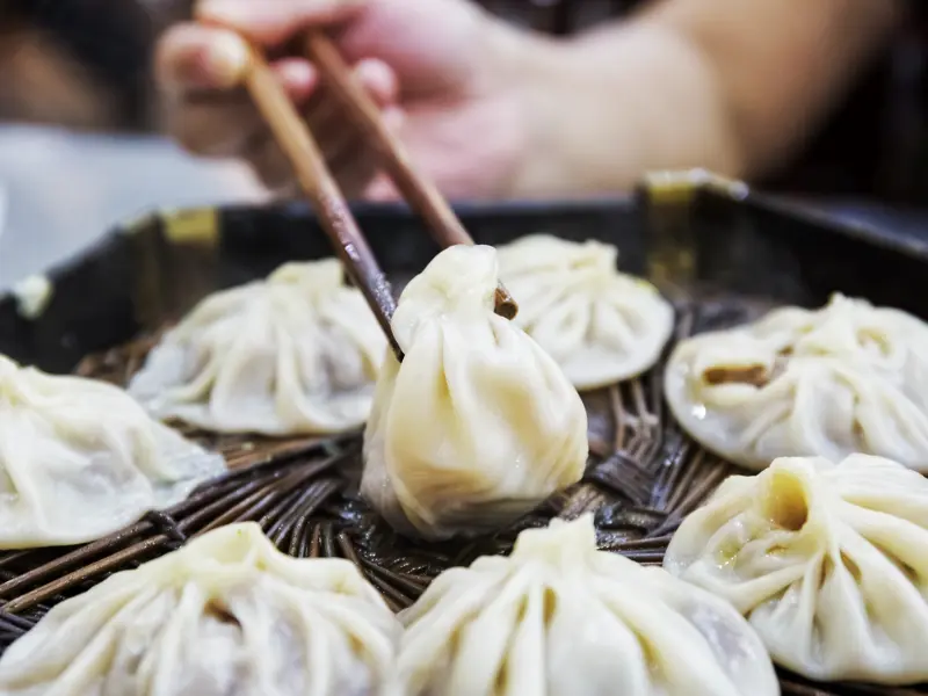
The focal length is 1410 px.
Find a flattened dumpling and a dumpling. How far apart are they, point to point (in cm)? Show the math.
Flattened dumpling: pixel (270, 356), depth ~ 35.3 cm
Dumpling: pixel (468, 408), depth ~ 27.6 cm
Gap in the image plane ~ 5.0 cm
Depth gap = 35.3 - 27.6 = 7.7 cm
Straight-line distance = sqrt(gap in the image plane**2 + depth gap**2) = sqrt(5.0**2 + 7.7**2) = 9.2 cm
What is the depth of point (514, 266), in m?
0.39
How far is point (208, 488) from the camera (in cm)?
31.6
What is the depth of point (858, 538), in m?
0.27
